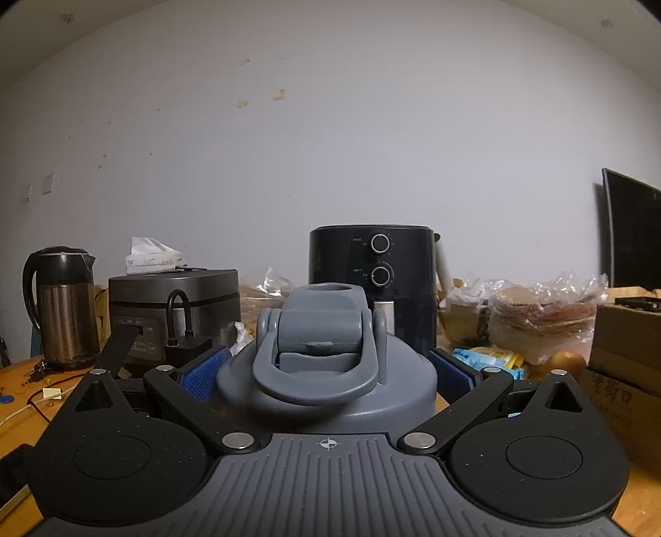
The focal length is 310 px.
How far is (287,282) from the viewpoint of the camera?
0.80 m

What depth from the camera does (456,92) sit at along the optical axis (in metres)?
0.94

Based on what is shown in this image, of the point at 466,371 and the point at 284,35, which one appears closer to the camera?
the point at 466,371

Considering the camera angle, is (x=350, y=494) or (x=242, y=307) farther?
(x=242, y=307)

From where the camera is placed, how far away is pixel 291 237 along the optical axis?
982mm

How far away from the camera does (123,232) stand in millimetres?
987

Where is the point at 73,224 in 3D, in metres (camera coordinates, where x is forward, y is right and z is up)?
(0.987, -1.116, 0.238)

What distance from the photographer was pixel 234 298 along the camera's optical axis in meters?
0.64

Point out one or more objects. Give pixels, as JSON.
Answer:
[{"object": "matt grey plastic lid", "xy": [326, 372]}, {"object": "kettle", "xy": [62, 306]}]

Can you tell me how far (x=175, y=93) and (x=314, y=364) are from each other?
4.290 ft

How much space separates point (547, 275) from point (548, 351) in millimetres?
742

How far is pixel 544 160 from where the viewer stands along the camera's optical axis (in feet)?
3.12

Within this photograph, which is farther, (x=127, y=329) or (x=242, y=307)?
(x=242, y=307)

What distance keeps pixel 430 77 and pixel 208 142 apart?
0.86 meters

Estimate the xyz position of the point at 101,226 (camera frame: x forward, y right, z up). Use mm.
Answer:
(986, -919, 211)

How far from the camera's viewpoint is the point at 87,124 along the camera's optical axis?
962mm

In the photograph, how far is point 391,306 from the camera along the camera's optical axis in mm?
487

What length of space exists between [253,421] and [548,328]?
1.696 ft
